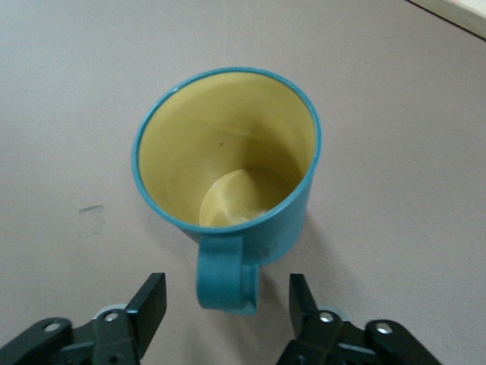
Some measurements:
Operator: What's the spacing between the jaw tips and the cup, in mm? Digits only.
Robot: 92
